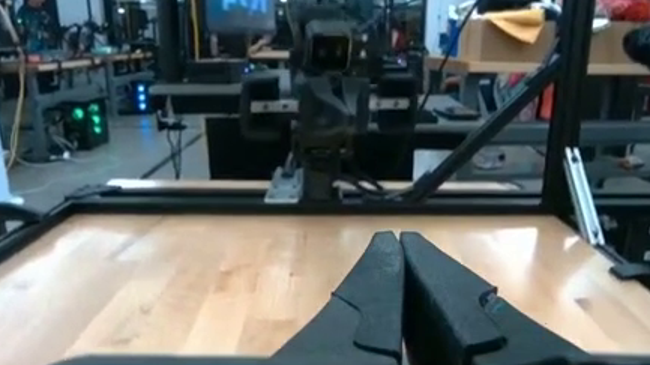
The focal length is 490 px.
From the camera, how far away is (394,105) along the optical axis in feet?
1.784

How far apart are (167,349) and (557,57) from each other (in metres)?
0.620

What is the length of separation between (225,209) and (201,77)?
56.6cm

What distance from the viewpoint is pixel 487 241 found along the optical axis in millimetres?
652

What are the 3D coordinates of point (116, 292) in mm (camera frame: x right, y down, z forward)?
(-221, 117, 532)

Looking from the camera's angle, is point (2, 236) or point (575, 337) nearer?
point (575, 337)

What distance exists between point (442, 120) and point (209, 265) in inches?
30.49

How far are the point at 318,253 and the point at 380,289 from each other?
545mm

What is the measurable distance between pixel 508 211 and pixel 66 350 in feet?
2.017

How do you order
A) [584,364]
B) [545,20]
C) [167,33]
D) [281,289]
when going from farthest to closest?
[545,20] → [167,33] → [281,289] → [584,364]

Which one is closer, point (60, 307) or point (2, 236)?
point (60, 307)

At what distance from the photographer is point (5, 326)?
0.469m

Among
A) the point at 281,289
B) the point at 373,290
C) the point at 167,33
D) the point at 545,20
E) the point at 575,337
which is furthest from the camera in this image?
the point at 545,20

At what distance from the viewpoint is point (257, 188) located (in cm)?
82.2

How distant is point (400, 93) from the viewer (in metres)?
0.539

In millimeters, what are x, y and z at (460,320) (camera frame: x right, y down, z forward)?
(19, 19, 66)

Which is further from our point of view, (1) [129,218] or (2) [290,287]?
(1) [129,218]

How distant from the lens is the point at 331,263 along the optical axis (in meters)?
0.588

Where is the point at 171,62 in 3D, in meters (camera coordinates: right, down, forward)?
(-0.369, -0.291, 1.198)

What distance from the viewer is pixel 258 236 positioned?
67.5 centimetres

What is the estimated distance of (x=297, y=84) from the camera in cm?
52.2

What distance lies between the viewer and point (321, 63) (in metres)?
0.535

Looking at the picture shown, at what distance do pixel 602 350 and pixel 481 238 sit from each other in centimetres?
26.2
